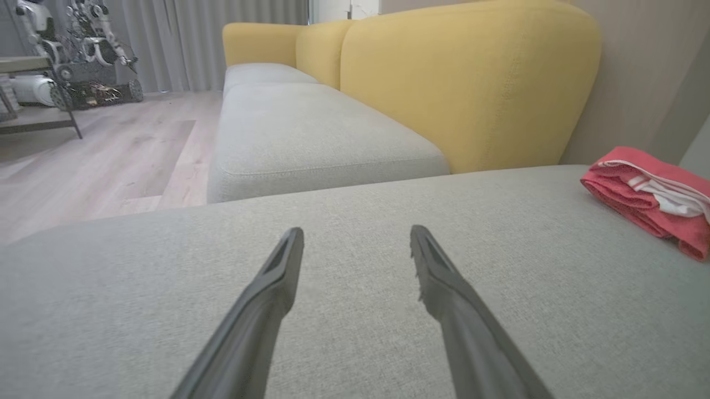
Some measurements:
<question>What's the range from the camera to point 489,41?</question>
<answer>Somewhere near 58.6 cm.</answer>
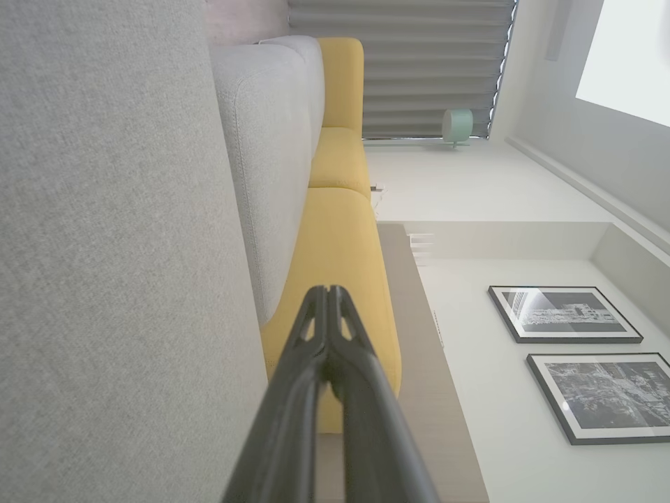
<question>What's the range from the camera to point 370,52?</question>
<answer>Somewhere near 338.1 cm.</answer>
